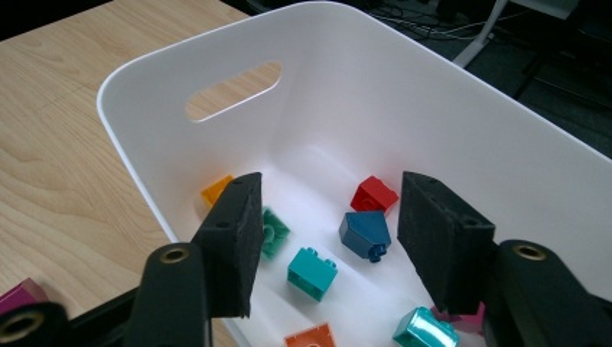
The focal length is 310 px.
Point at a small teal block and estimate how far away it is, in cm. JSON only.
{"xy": [313, 271], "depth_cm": 22.3}
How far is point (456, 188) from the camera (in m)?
0.223
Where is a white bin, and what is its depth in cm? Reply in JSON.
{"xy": [373, 109], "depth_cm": 24.7}
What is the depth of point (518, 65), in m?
1.573
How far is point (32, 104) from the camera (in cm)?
34.1
